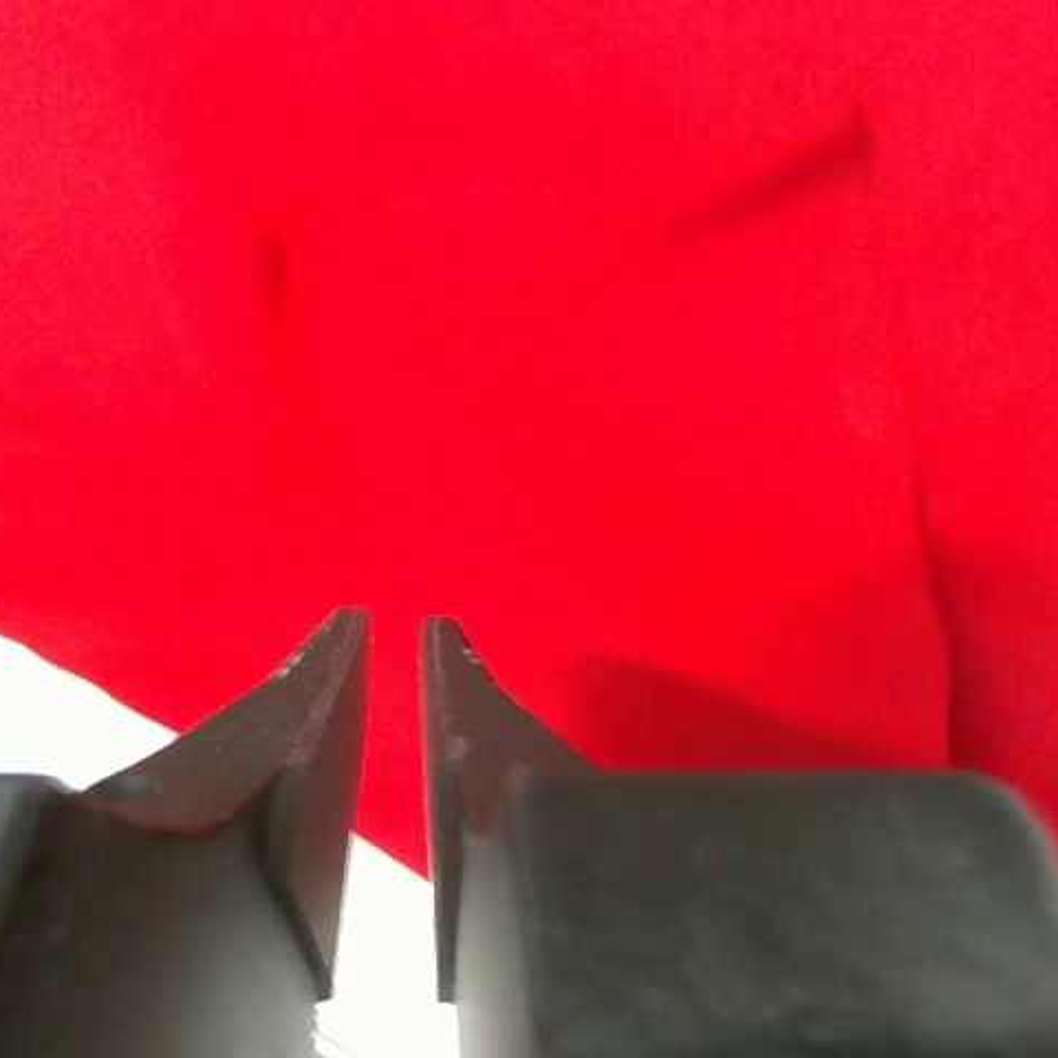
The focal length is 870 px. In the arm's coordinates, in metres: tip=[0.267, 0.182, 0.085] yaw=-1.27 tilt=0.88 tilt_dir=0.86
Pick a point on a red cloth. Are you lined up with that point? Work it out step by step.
Red cloth: at (671, 342)
Going straight down, the gripper lands at: (565, 566)
Offset right in the picture ≈ 0.024 m
Offset up in the picture ≈ 0.052 m
Picture right, in the arm's axes = (cos(yaw), sin(yaw)) = (cos(-1.27), sin(-1.27)) = (0.296, -0.955)
Picture up, in the arm's axes = (-sin(yaw), cos(yaw)) = (0.955, 0.296)
Move = offset right × picture right + offset up × picture up = 0.024 × (0.296, -0.955) + 0.052 × (0.955, 0.296) = (0.057, -0.008) m
Target = tip + move = (0.267, 0.182) + (0.057, -0.008) = (0.324, 0.174) m
Length of the move = √(0.057² + (-0.008)²) = 0.058 m
Lined up (within 0.02 m)? 0.058 ≥ 0.02, so no
